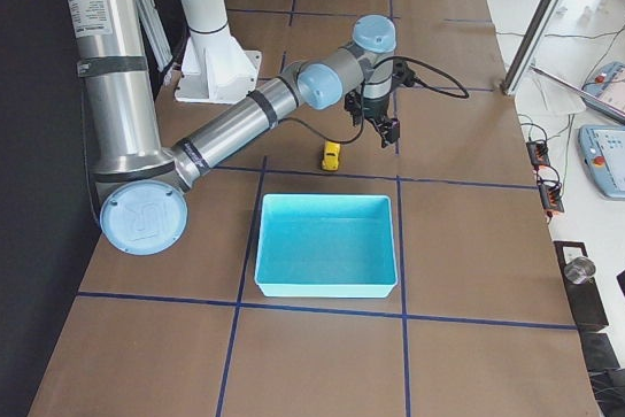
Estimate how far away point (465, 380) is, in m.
0.93
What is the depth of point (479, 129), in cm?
135.2
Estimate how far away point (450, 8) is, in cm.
173.5
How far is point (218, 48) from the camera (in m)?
1.33
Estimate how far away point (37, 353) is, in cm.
104.5
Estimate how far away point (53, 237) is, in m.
1.07
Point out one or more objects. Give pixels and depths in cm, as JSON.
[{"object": "silver metal cylinder", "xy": [581, 269], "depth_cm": 109.0}, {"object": "white support column", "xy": [215, 68], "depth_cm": 137.1}]
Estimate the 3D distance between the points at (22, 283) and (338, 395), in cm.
75.9
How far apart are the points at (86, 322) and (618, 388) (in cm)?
126.0
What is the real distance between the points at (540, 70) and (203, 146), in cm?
143.6
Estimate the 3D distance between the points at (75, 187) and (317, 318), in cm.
74.8
